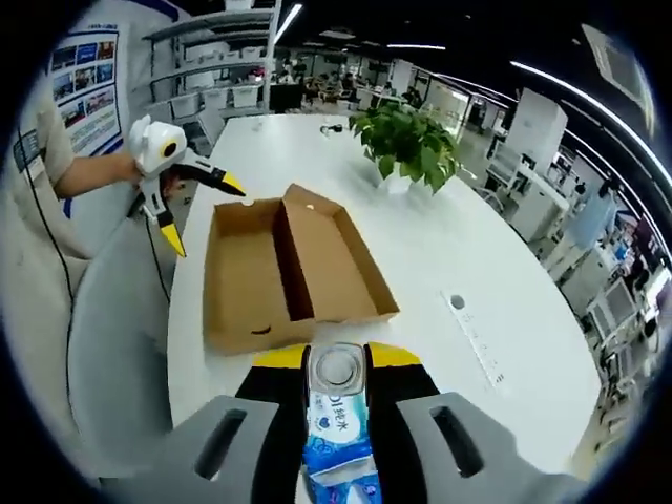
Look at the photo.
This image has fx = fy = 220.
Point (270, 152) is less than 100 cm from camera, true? yep
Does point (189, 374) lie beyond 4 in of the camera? yep
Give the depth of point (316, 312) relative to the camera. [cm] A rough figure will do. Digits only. 29
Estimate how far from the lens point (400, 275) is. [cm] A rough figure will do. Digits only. 48
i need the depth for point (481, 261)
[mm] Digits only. 555
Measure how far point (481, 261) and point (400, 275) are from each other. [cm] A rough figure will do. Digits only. 30
